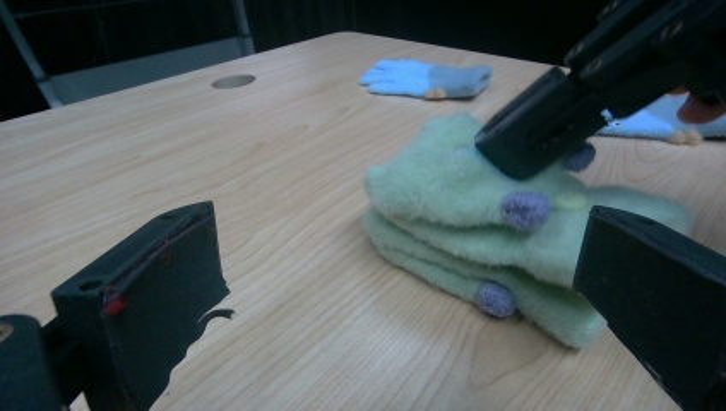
Q1. For my depth test, please say which of the top glove located at column 444, row 184 and the point at column 141, row 377 is the farther object.
A1. In terms of distance to the camera, between the top glove located at column 444, row 184 and the point at column 141, row 377 the larger belongs to the top glove located at column 444, row 184.

Q2. For my depth test, please say which of the point at column 225, row 134 and the point at column 538, row 115 is the farther object.
A2. In terms of distance to the camera, between the point at column 225, row 134 and the point at column 538, row 115 the larger belongs to the point at column 225, row 134.

Q3. For my depth test, please say which of the point at column 192, row 148 and the point at column 295, row 36 is the farther object.
A3. In terms of distance to the camera, between the point at column 192, row 148 and the point at column 295, row 36 the larger belongs to the point at column 295, row 36.

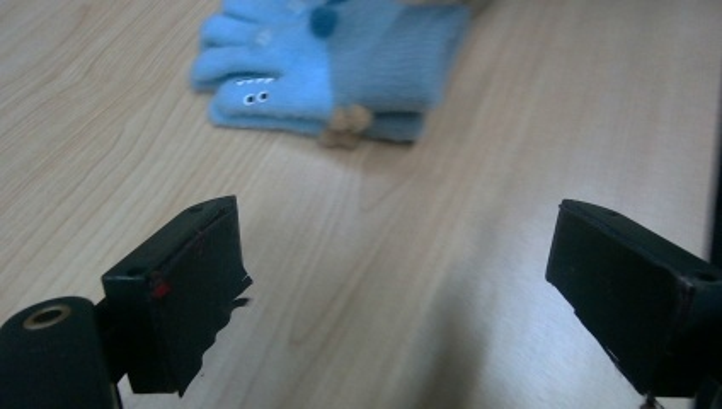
Q4. For my depth test, please say which of the glove located at column 331, row 58 and the point at column 324, row 282 is the farther object.
A4. In terms of distance to the camera, between the glove located at column 331, row 58 and the point at column 324, row 282 the larger belongs to the glove located at column 331, row 58.

Q5. For my depth test, please say which of the point at column 322, row 53 and the point at column 159, row 273 is the farther object.
A5. In terms of distance to the camera, between the point at column 322, row 53 and the point at column 159, row 273 the larger belongs to the point at column 322, row 53.

Q6. For my depth test, please say which of the point at column 697, row 213 and the point at column 256, row 26 is the farther object.
A6. In terms of distance to the camera, between the point at column 697, row 213 and the point at column 256, row 26 the larger belongs to the point at column 256, row 26.

